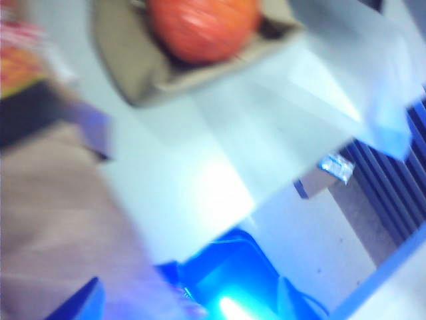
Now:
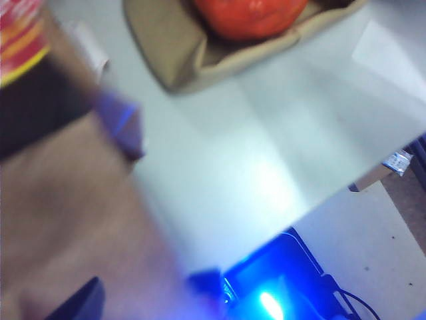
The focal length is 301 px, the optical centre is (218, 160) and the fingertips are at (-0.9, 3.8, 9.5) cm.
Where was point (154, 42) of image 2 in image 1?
[119, 62]
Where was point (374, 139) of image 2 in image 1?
[308, 146]
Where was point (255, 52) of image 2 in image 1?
[207, 73]
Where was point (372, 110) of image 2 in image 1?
[306, 123]
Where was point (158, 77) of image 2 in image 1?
[122, 92]
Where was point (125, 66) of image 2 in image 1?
[92, 82]
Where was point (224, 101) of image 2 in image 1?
[181, 113]
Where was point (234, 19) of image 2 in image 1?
[190, 46]
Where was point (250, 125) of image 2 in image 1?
[203, 135]
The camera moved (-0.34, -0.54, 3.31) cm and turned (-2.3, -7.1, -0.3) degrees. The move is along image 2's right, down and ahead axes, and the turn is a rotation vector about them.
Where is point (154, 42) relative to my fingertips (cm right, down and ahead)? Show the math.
In image 1: (119, 62)
Lens distortion: small
Without the rotation = (119, 62) rotated by (2.3, 7.1, 0.3) degrees = (158, 51)
Parallax in y = 51 - 42 = 9 px, too small to triangulate
Depth: about 21.1 cm
Right of the camera = (x - centre x) * depth / focal length = (154 - 218) * 21.1 / 301 = -4.5 cm
Down from the camera = (y - centre y) * depth / focal length = (42 - 160) * 21.1 / 301 = -8.3 cm
From the fingertips = (right, down, depth) - fingertips = (-4.5, -8.3, 21.1) - (-0.9, 3.8, 9.5) = (-3.6, -12.1, 11.6) cm
Between the fingers? no
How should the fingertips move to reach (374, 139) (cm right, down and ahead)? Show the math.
In image 1: (308, 146)
Lens distortion: small
Without the rotation = (308, 146) rotated by (2.3, 7.1, 0.3) degrees = (351, 134)
Parallax in x = 351 - 374 = -23 px
Pixels from centre = 351 - 218 = 133 px
Depth = (focal length * move right - pixels from centre * move ahead) / parallax = (301 * (-0.34) - 133 * 3.31) / (-23) = (-102.34 - 440.23) / (-23) = -542.57 / (-23) = 23.6 cm
Right of the camera = (x - centre x) * depth / focal length = (374 - 218) * 23.6 / 301 = 12.2 cm
Down from the camera = (y - centre y) * depth / focal length = (139 - 160) * 23.6 / 301 = -1.6 cm
From the fingertips = (right, down, depth) - fingertips = (12.2, -1.6, 23.6) - (-0.9, 3.8, 9.5) = (13.1, -5.4, 14.1) cm
Between the fingers? no
